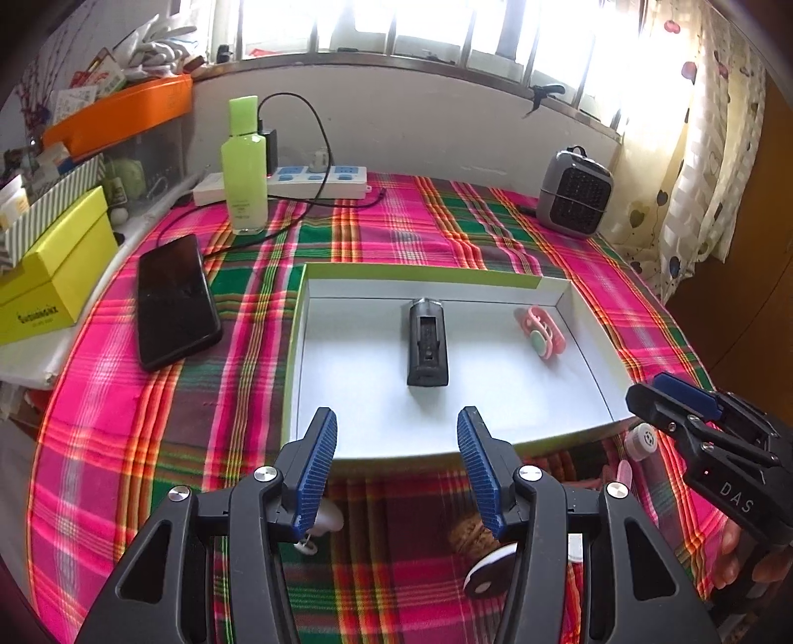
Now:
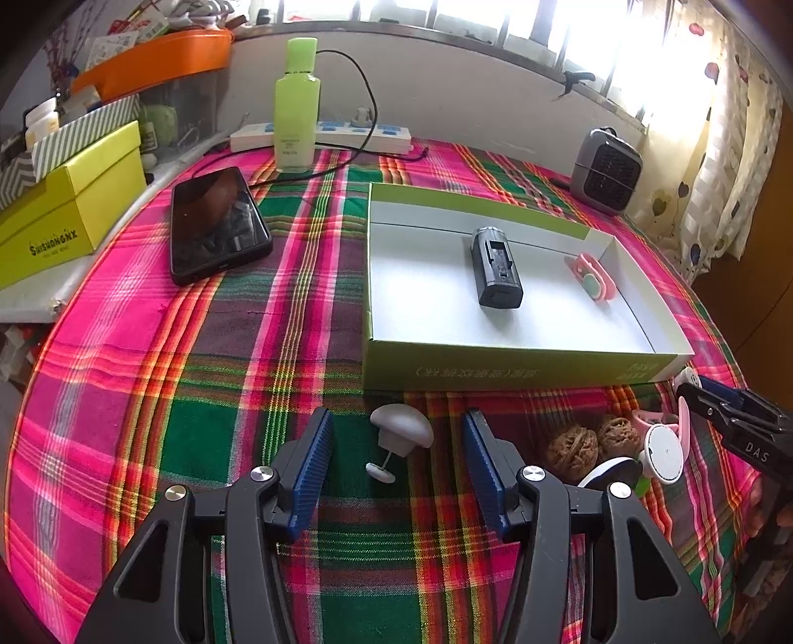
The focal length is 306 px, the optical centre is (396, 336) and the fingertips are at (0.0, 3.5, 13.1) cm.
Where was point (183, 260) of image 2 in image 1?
[148, 350]
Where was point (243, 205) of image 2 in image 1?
[195, 288]
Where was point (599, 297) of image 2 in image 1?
[545, 355]
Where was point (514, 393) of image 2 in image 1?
[432, 474]
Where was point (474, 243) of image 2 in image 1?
[409, 316]
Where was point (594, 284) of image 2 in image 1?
[540, 341]
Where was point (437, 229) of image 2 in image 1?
[378, 298]
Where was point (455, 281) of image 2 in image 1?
[386, 359]
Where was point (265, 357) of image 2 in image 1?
[218, 447]
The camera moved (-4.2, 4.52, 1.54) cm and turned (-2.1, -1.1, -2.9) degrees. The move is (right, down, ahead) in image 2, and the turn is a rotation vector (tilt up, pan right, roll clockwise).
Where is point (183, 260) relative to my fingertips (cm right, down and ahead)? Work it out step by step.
In image 1: (148, 350)
Lens distortion: too large to triangulate
Estimated depth ≈ 16.4 cm
Right of the camera ≈ -14.2 cm
Down from the camera ≈ -5.1 cm
Offset = (right, down, depth) − fingertips = (-14.2, -5.1, 16.4) − (0.0, 3.5, 13.1) = (-14.2, -8.6, 3.3) cm
Between the fingers? no
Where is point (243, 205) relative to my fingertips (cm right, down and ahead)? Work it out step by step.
In image 1: (195, 288)
Lens distortion: too large to triangulate
Estimated depth ≈ 20.8 cm
Right of the camera ≈ -12.4 cm
Down from the camera ≈ -10.6 cm
Offset = (right, down, depth) − fingertips = (-12.4, -10.6, 20.8) − (0.0, 3.5, 13.1) = (-12.4, -14.1, 7.7) cm
Between the fingers? no
